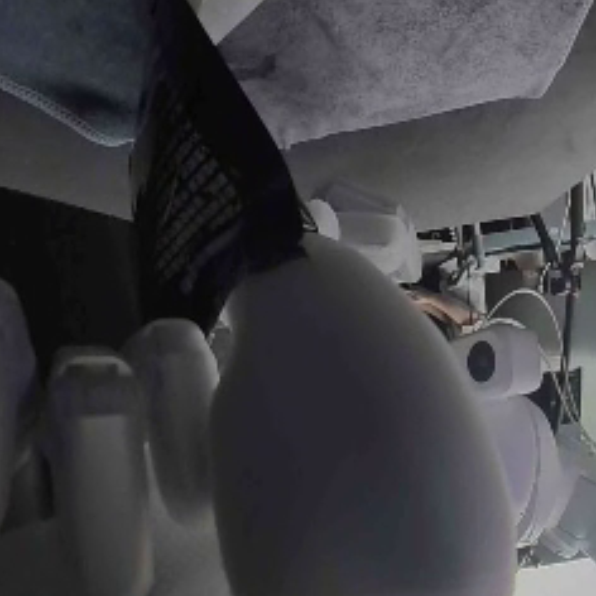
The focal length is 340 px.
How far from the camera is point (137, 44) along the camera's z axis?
132 millimetres

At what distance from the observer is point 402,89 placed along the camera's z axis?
0.209 meters

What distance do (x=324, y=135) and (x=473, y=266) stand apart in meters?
1.182

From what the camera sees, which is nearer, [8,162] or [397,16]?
[397,16]

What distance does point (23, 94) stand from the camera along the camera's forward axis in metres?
0.126

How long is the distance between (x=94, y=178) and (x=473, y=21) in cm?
29.6

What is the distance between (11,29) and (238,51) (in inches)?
4.34

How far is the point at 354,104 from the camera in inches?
8.64

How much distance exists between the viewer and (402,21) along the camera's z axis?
0.502ft

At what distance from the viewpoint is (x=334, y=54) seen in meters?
0.171

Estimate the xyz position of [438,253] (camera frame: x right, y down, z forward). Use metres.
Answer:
(0.637, -0.161, 1.487)

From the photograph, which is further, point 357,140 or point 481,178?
point 481,178

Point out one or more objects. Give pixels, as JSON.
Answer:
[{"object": "packet", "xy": [195, 140]}]

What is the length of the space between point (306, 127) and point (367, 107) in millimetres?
45

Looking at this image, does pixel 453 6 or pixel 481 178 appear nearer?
pixel 453 6

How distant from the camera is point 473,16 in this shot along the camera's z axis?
0.149m

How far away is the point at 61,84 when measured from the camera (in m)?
0.136

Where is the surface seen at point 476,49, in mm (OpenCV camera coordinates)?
(112, -118, 173)
